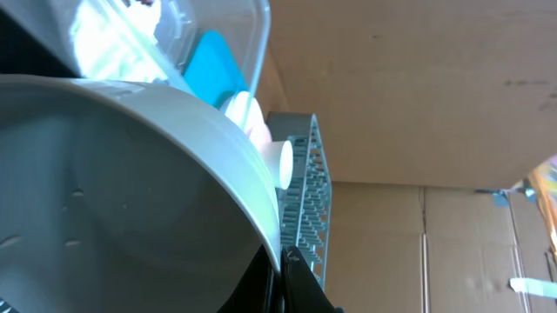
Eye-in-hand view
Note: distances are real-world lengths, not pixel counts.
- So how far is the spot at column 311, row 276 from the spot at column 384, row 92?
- 73.3 centimeters
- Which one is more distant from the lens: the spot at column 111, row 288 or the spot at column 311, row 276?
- the spot at column 111, row 288
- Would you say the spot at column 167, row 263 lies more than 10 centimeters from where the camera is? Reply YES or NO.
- YES
